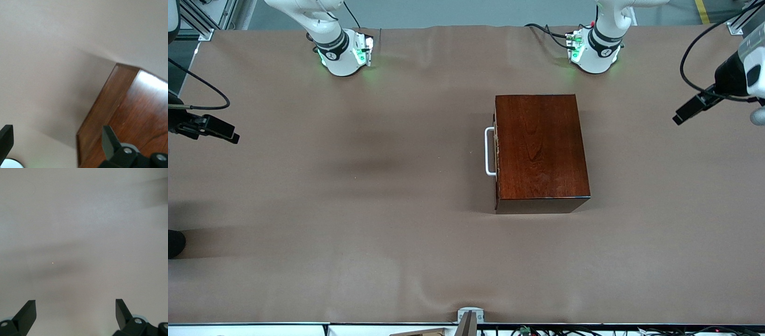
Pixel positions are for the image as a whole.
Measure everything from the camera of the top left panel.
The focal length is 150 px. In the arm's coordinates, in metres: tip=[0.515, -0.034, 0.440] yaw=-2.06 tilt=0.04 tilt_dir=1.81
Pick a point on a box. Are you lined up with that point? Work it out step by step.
Box: at (136, 121)
Going straight down, the gripper lands at: (67, 79)
Error right in the image ≈ 0.188 m
Error up in the image ≈ -0.091 m
Image right, in the arm's axes = (cos(yaw), sin(yaw)) = (cos(-2.06), sin(-2.06)) = (-0.470, -0.883)
Image up, in the arm's axes = (-sin(yaw), cos(yaw)) = (0.883, -0.470)
Move = error right · image right + error up · image up = 0.188 · (-0.470, -0.883) + (-0.091) · (0.883, -0.470) = (-0.169, -0.123) m
New position = tip + move = (0.515, -0.034) + (-0.169, -0.123) = (0.346, -0.157) m
Distance to move = √((-0.169)² + (-0.123)²) = 0.209 m
Lined up (within 0.02 m)? 0.209 ≥ 0.02, so no
